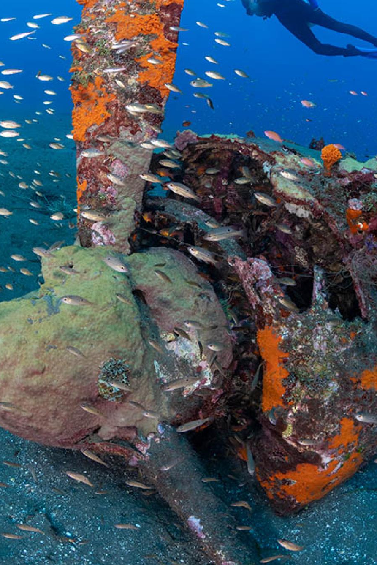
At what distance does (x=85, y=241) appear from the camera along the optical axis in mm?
4995

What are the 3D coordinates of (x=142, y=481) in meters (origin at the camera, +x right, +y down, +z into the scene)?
(-0.49, 2.09, 4.87)

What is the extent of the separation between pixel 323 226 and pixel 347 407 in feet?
6.50

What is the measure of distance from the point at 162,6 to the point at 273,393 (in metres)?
4.46

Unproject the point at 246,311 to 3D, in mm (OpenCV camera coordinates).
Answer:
(644, 314, 5066)

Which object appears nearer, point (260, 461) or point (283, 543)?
point (283, 543)

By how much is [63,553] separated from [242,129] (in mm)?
53891

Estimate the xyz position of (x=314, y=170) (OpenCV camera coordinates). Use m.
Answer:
(1.41, -1.25, 5.06)

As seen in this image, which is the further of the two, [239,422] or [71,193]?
[71,193]

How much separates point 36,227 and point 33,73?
74.5 meters

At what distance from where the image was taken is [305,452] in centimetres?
422

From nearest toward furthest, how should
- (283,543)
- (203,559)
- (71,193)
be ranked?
(283,543) → (203,559) → (71,193)

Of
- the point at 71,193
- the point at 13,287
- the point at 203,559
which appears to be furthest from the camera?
the point at 71,193

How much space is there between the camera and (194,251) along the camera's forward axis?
4.43 m

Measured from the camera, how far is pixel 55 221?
10.5 metres

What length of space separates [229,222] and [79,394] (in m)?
3.04

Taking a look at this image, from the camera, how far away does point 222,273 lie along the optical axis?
202 inches

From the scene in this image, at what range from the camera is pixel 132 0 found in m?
5.27

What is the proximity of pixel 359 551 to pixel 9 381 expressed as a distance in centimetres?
366

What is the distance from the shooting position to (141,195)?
4976mm

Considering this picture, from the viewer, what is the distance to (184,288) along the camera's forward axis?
4.54m

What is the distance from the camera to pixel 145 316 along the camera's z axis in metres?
4.41
